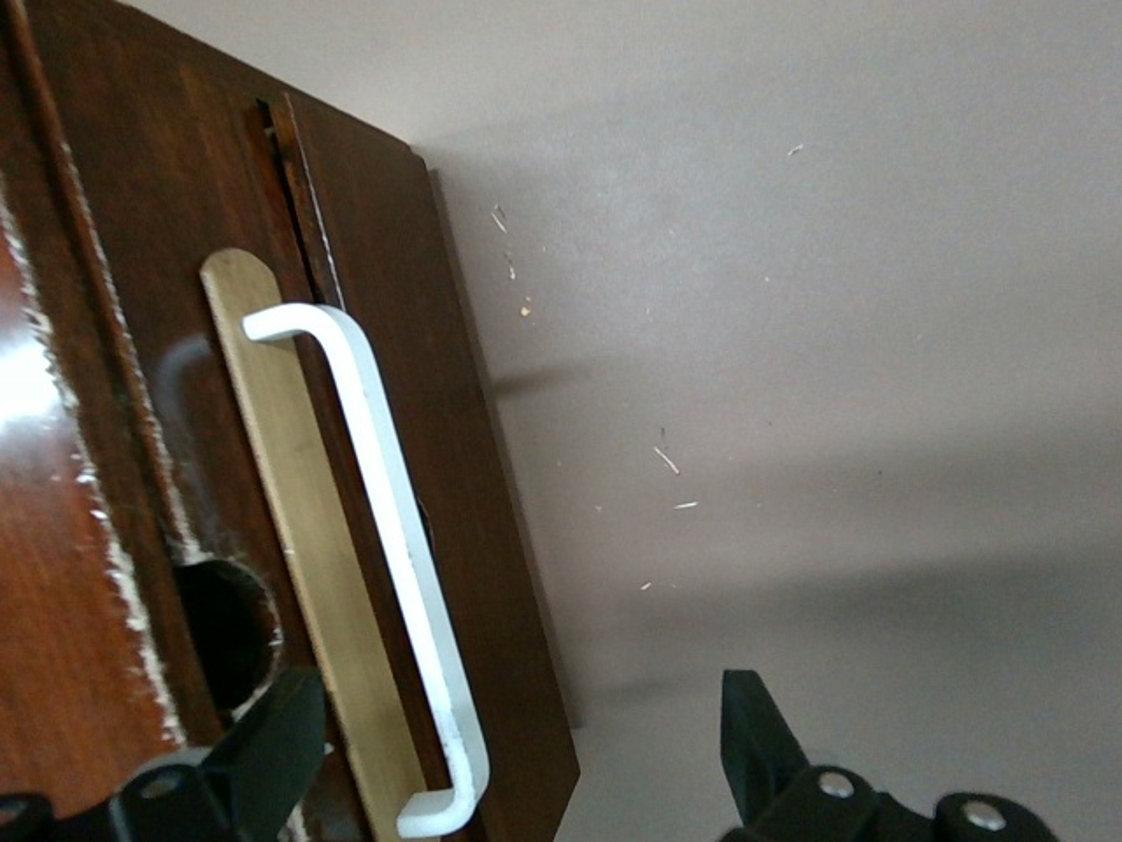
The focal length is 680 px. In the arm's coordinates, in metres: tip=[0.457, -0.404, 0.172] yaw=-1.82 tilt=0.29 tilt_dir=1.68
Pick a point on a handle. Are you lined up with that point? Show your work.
Handle: at (433, 814)
Where the gripper would land: (643, 489)
Gap right in the picture ~ -0.036 m
Gap up in the picture ~ -0.060 m
Picture right, in the arm's axes = (cos(yaw), sin(yaw)) = (cos(-1.82), sin(-1.82)) = (-0.247, -0.969)
Picture up, in the arm's axes = (-sin(yaw), cos(yaw)) = (0.969, -0.247)
Move = gap right * picture right + gap up * picture up = -0.036 * (-0.247, -0.969) + (-0.060) * (0.969, -0.247) = (-0.049, 0.050) m
New position = tip + move = (0.457, -0.404) + (-0.049, 0.050) = (0.408, -0.354) m
Distance to move = sqrt((-0.049)**2 + 0.050**2) = 0.070 m
Lined up (within 0.02 m)? 0.070 >= 0.02, so no
